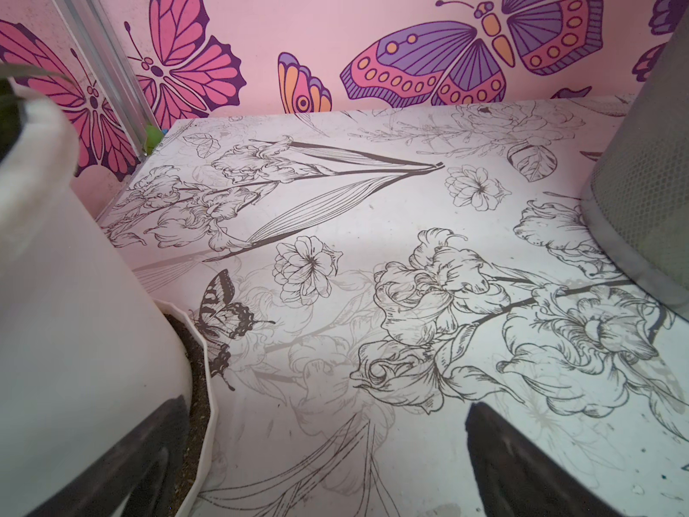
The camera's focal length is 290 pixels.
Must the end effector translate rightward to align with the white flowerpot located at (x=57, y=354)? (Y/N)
N.

